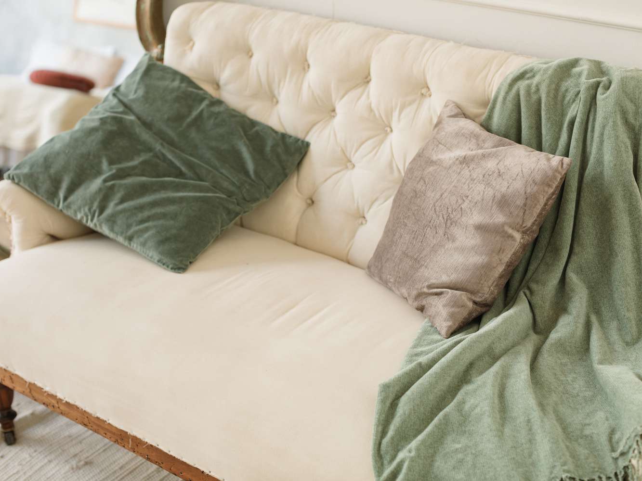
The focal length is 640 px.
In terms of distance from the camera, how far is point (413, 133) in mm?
1568

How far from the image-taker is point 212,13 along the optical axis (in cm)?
186

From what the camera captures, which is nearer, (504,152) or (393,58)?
(504,152)

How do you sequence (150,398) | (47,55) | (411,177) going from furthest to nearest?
(47,55) > (411,177) > (150,398)

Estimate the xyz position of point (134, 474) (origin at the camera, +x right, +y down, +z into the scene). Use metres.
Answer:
(-0.44, 0.55, 1.52)

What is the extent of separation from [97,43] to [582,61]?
5.32 feet

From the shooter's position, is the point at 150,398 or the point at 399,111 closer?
the point at 150,398

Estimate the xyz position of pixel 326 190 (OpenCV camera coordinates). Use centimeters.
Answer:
(2, -13, 170)

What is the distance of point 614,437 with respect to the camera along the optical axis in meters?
1.03

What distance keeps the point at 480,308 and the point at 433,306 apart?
0.10 meters

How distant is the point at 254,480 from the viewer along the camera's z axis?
110 cm

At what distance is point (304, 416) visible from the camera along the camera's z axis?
110 cm

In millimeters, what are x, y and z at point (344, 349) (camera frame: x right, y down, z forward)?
(45, 215, 1254)

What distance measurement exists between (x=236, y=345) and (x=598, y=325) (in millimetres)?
724

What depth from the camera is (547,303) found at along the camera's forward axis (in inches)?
51.7

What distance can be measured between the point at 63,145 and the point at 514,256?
3.73ft

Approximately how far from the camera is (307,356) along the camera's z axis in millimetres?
1231

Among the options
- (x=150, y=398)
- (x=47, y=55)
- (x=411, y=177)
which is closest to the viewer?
(x=150, y=398)

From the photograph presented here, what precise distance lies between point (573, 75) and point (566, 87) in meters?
0.03

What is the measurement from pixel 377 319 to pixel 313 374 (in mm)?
239

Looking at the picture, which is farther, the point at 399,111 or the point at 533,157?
the point at 399,111

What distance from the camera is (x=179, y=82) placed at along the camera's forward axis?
178cm

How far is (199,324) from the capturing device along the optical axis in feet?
4.29
